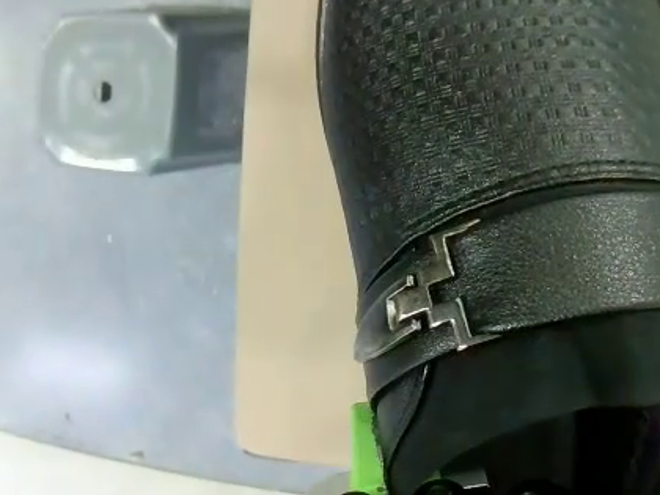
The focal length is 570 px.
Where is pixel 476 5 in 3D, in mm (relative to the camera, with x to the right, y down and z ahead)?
(31, -52, 112)

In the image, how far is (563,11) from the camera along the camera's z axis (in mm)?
108

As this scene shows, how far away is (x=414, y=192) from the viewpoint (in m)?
0.119

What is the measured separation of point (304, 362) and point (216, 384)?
1164 millimetres

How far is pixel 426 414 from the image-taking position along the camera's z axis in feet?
0.368

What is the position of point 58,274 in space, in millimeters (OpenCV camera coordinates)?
(-747, 65, 1456)

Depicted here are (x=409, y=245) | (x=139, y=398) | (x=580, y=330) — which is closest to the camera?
(x=580, y=330)

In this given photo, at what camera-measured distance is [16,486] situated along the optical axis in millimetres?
1721

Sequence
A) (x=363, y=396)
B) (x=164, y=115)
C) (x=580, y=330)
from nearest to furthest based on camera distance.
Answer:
(x=580, y=330) < (x=363, y=396) < (x=164, y=115)

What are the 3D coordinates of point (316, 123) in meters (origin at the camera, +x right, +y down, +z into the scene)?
(-0.008, -0.079, 0.358)

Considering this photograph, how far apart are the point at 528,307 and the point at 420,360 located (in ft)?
0.082

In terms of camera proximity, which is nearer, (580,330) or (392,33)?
(580,330)

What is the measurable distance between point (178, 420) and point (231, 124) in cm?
92.2

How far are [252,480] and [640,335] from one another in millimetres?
1669

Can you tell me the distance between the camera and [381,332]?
122 mm

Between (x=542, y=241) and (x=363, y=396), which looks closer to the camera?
(x=542, y=241)

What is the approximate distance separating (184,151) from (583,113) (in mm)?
885

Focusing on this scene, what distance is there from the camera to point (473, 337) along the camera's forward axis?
0.343 feet

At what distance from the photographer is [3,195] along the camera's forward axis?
1.402m

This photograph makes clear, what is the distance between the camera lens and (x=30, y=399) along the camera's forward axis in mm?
1612

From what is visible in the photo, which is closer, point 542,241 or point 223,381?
point 542,241

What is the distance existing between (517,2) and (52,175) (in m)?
1.478

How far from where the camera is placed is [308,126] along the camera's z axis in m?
0.359
